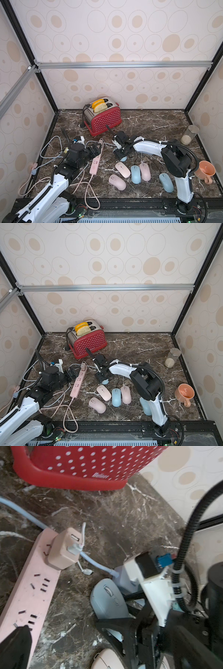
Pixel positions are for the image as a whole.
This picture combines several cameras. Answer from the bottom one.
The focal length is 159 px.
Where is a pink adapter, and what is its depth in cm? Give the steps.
Location: (62, 548)
Edges: (58, 567), (73, 528)
Span in the image = √((73 - 58)² + (567 - 528)²) = 42 px
Physical span ≈ 5.1 cm
Distance = focal length × physical span / span in the image = 159 × 5.1 / 42 = 19.3 cm
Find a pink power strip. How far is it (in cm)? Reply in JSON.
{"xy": [31, 592], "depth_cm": 19.0}
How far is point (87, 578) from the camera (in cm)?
28.7
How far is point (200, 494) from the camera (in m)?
0.681
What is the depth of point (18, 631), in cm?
8.6
